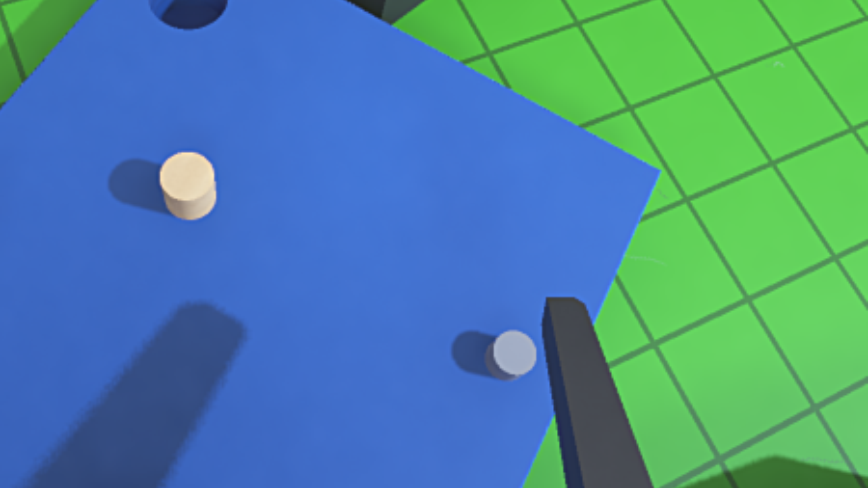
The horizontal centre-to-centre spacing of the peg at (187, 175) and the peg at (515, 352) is 0.069 m.
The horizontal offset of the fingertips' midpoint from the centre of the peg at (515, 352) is 0.051 m.
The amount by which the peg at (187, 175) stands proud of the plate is 0.010 m.
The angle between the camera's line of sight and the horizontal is 67°.
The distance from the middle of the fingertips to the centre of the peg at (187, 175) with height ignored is 0.035 m.
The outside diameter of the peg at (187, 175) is 0.010 m.
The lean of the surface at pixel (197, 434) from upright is 90°.
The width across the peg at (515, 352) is 0.008 m.
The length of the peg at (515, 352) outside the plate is 0.006 m.
